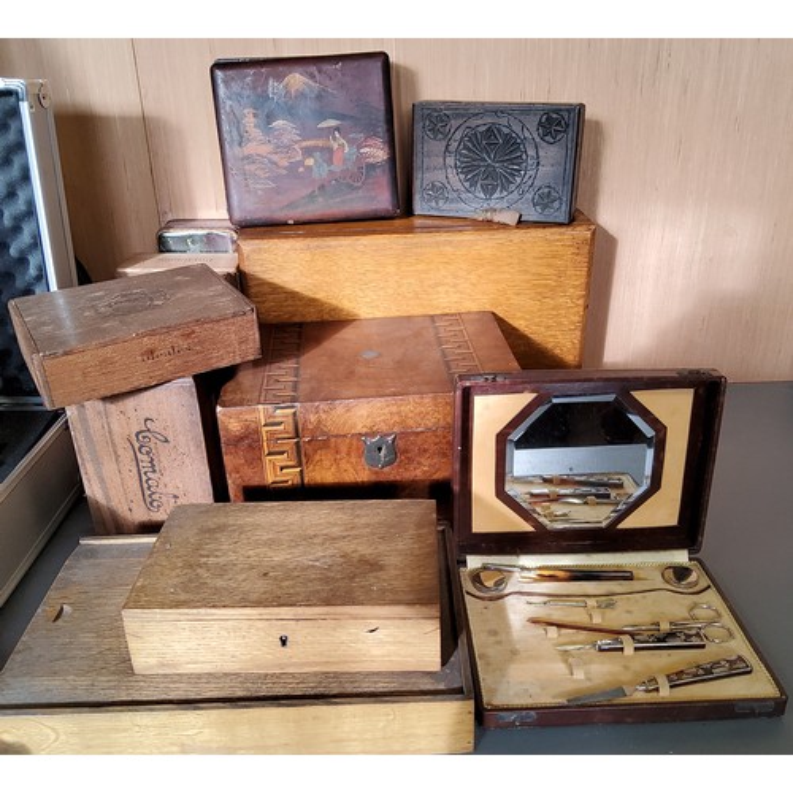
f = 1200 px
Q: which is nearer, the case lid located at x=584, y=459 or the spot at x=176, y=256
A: The case lid located at x=584, y=459.
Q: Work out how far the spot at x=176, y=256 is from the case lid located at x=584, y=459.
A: About 45.9 centimetres.
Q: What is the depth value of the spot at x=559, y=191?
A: About 113.2 centimetres.
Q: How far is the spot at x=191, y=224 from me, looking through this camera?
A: About 120.4 centimetres.
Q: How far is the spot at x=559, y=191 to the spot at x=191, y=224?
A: About 36.8 centimetres.
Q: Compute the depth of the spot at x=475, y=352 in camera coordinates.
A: About 107.1 centimetres.
